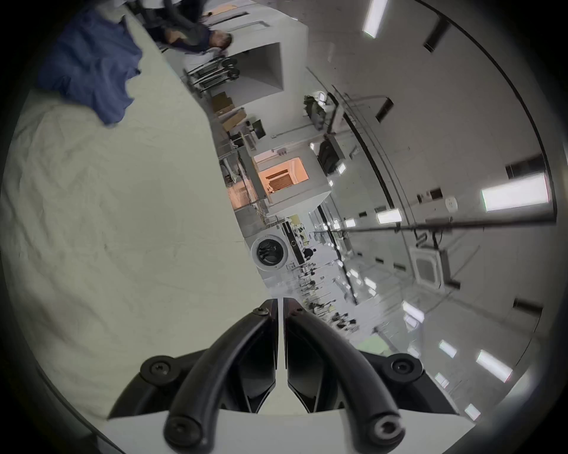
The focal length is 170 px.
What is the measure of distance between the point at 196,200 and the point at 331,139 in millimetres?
6063

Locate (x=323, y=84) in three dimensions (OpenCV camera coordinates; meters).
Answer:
(1.920, -7.041, 6.147)

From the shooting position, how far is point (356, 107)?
204.94 inches

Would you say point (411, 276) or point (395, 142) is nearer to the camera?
point (395, 142)

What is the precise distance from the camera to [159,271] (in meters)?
0.267

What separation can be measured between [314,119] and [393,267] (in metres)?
8.224

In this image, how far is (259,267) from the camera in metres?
2.070

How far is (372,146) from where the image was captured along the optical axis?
5518mm

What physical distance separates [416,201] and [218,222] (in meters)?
6.305

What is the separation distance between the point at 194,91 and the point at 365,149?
4.614 metres

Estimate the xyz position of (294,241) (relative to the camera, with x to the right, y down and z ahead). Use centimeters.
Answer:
(12.3, 17.5, 204.1)

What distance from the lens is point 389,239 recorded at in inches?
283.87

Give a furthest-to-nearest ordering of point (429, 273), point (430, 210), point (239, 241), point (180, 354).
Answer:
point (430, 210)
point (429, 273)
point (239, 241)
point (180, 354)

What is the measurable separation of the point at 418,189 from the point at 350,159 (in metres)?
4.515

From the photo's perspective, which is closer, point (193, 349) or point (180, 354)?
point (180, 354)

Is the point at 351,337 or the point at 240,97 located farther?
the point at 351,337

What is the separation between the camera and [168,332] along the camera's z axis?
21.6 cm

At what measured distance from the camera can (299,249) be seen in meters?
2.042

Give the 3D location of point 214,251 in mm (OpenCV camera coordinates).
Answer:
(-234, 82, 528)

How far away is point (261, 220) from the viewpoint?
5.663 m

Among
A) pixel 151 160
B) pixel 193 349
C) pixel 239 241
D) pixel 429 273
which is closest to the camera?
pixel 193 349

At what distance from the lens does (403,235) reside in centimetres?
604.4

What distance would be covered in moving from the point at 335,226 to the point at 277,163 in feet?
15.628
